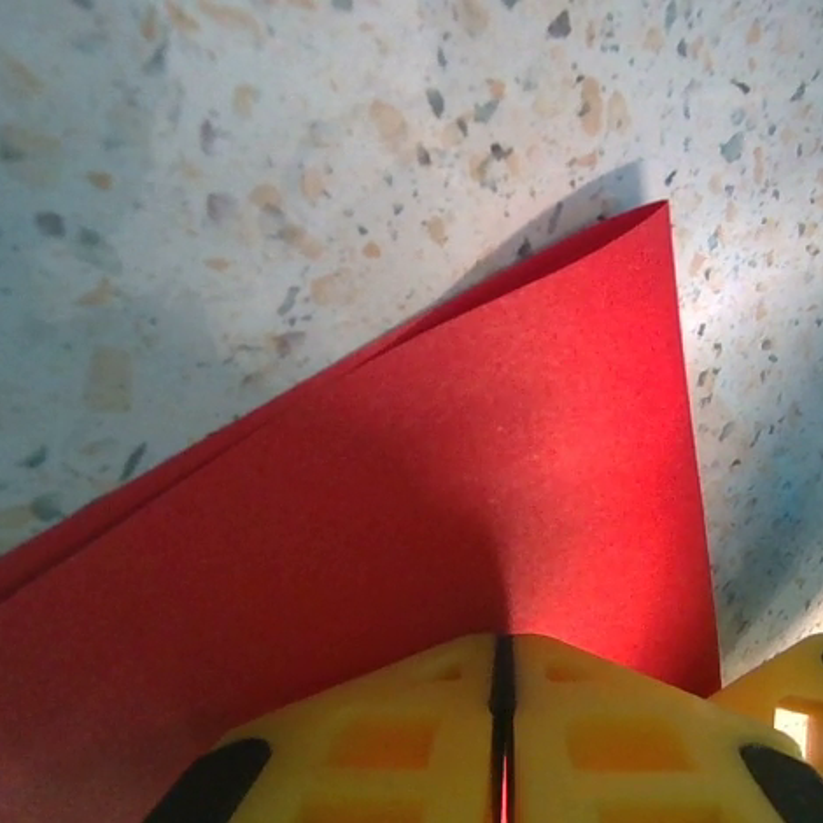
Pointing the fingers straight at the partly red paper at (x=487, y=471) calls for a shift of 0 centimetres to the left and 3 centimetres up.
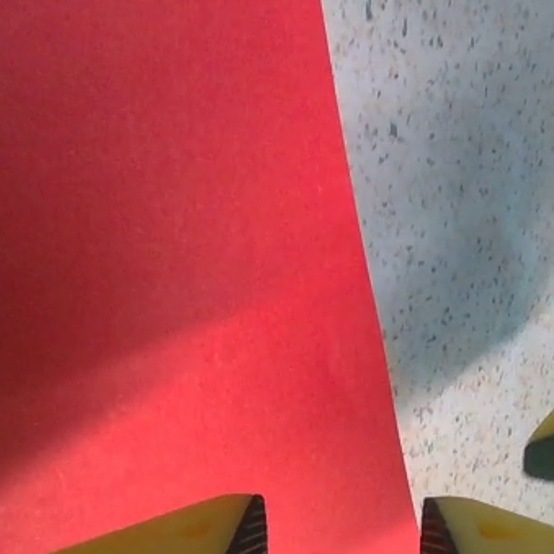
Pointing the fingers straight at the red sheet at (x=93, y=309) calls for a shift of 4 centimetres to the left and 2 centimetres up.
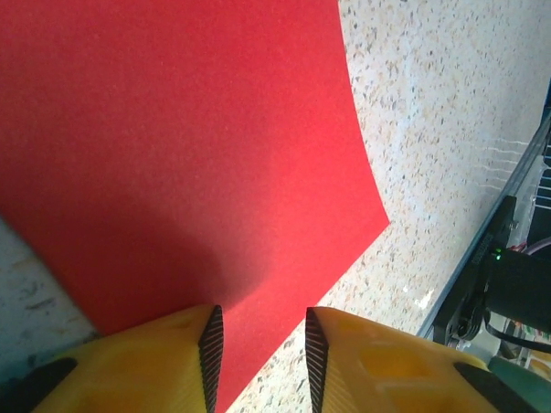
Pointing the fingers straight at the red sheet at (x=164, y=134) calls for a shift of 2 centimetres to the left and 5 centimetres up.
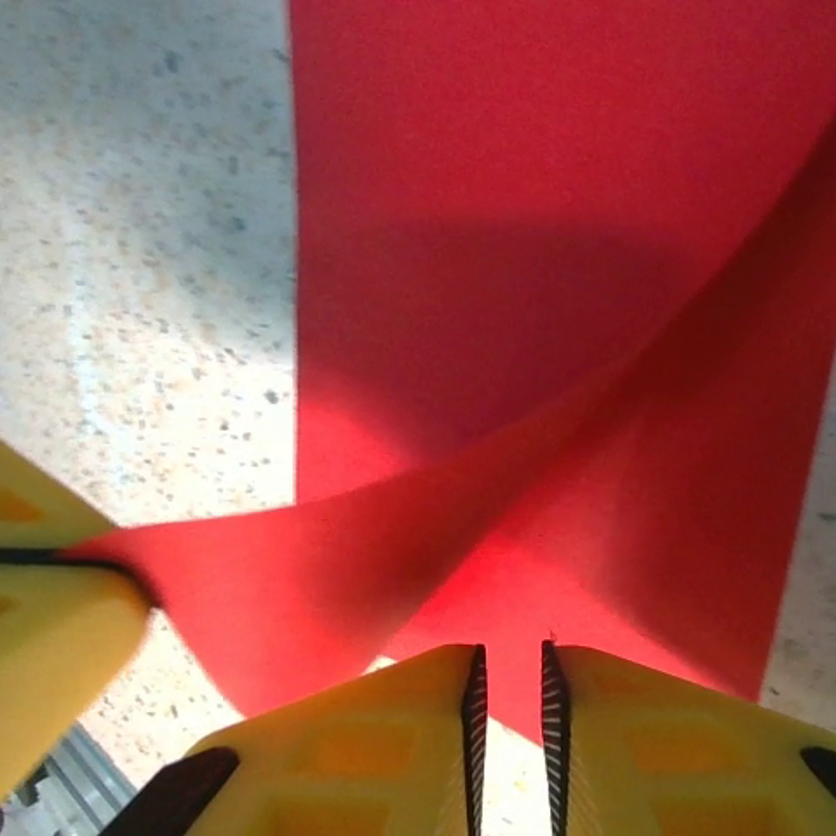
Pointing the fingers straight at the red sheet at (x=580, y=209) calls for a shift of 1 centimetre to the right and 6 centimetres up.
